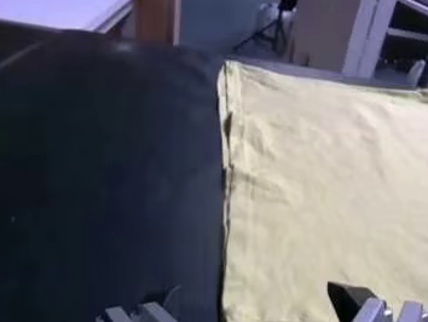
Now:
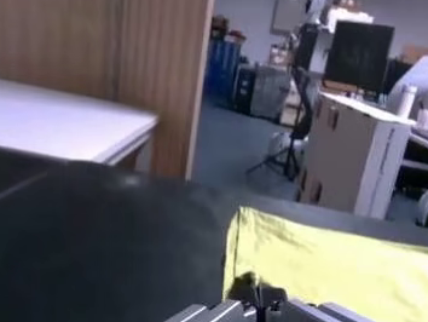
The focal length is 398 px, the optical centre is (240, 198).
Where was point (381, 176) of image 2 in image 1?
[368, 41]
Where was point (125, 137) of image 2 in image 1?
[109, 7]
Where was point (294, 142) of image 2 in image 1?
[282, 13]
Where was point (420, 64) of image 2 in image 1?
out of view
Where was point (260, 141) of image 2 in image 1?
[246, 13]
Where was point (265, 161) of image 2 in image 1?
[252, 36]
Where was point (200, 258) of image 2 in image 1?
[196, 108]
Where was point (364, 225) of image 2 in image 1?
[343, 81]
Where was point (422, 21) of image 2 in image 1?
out of view
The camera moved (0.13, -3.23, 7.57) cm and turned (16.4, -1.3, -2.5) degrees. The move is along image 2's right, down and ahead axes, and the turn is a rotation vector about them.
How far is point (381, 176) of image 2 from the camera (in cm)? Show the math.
Same point in image 1: (368, 41)
Lens distortion: small
With the camera's turn undone = (368, 41) rotated by (-16.4, 1.3, 2.5) degrees = (373, 167)
Shift in y = 167 - 176 = -9 px, too small to triangulate
Depth ≈ 122.9 cm
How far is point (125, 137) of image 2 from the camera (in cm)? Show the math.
Same point in image 1: (109, 7)
Lens distortion: small
With the camera's turn undone = (109, 7) rotated by (-16.4, 1.3, 2.5) degrees = (135, 129)
Shift in x = 135 - 125 = 10 px
Pixels from centre = 135 - 240 = -105 px
Depth = (focal length × move right - pixels from centre × move ahead) / shift = (398 × 0.13 - (-105) × 7.57) / 10 = (51.74 - (-794.85)) / 10 = 846.59 / 10 = 84.7 cm
